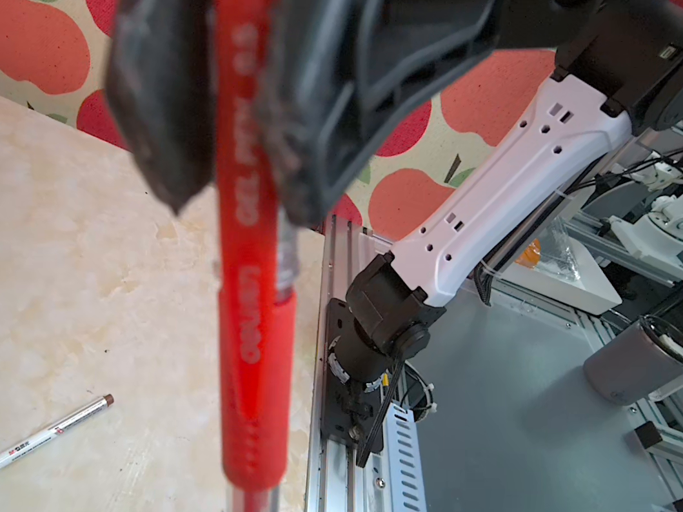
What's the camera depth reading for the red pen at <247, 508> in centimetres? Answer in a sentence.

The scene depth at the red pen at <247, 508> is 6.5 cm.

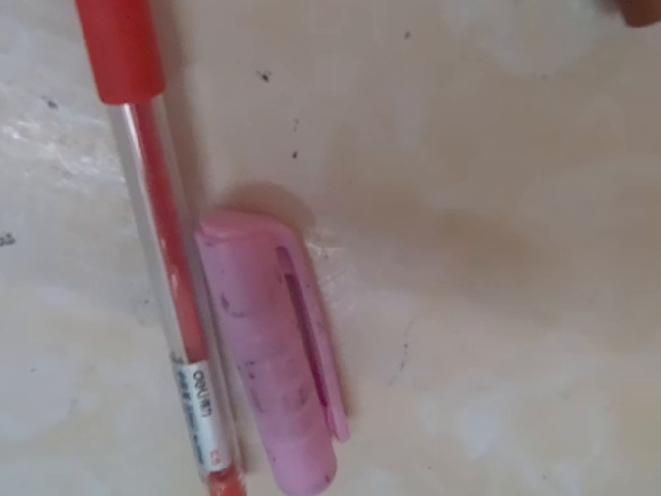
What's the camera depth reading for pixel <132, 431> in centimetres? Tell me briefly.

The scene depth at pixel <132, 431> is 14.0 cm.

